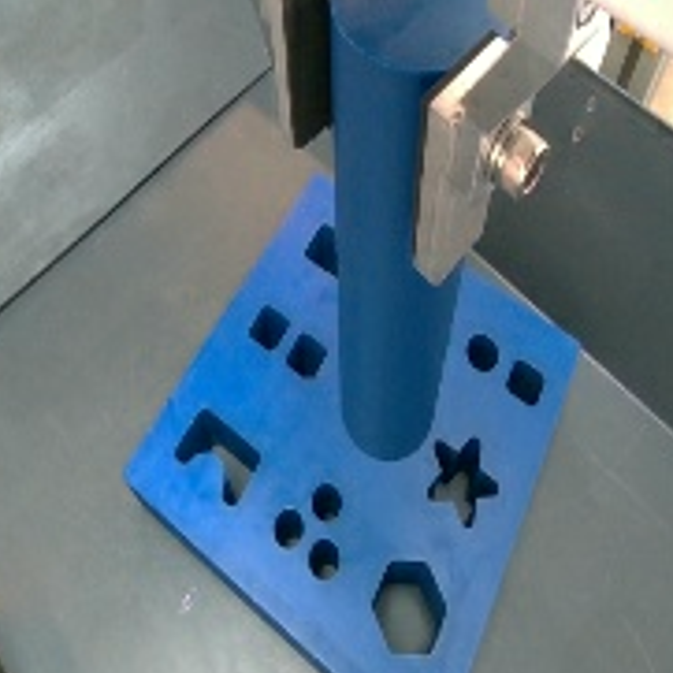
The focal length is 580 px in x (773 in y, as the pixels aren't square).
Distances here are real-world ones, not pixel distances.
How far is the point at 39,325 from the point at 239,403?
202mm

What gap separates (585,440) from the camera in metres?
0.44

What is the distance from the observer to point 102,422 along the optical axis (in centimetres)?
44.8

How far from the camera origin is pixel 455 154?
0.11 meters

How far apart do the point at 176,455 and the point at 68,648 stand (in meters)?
0.12

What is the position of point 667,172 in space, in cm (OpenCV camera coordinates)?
(21.6, -8.0, 36.6)

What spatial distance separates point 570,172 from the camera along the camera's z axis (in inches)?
16.29

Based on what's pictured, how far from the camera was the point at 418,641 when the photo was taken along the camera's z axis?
1.252ft

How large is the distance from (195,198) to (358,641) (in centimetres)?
32.4

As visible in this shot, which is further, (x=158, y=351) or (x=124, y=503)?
(x=158, y=351)

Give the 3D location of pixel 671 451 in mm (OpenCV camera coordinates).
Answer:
(252, 65, 433)

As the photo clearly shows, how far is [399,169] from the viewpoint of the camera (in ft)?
0.44

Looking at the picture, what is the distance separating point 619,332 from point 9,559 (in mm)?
459

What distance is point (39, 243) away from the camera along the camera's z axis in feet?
1.61

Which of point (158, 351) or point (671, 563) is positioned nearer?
point (671, 563)

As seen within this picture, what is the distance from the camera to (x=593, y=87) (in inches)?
14.97

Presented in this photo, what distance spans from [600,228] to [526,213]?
5.9 centimetres

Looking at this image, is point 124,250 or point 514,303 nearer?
point 514,303

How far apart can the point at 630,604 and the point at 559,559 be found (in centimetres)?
4.9

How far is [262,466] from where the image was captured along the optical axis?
38.1 cm

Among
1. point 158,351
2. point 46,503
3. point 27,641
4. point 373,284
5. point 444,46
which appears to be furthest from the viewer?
point 158,351

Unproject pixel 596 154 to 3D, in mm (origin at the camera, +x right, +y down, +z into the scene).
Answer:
(182, -96, 395)

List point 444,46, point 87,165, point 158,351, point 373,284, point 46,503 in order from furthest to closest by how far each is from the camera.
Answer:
point 87,165 > point 158,351 > point 46,503 > point 373,284 > point 444,46
